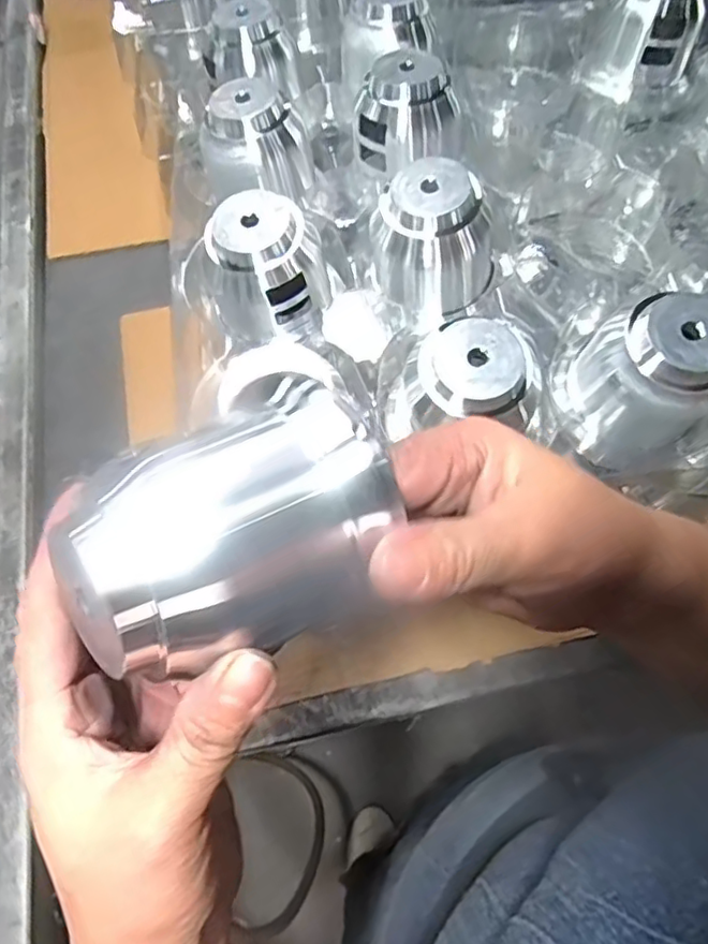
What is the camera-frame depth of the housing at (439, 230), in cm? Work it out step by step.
Edge pixels: (430, 157), (430, 323)
True size parallel to the image plane ~ 10.3 cm
Size in the image = 323 - 157 = 166 px
Focal length ~ 650 px
Depth = focal length * true size / size in the image = 650 * 10.3 / 166 = 40.3 cm
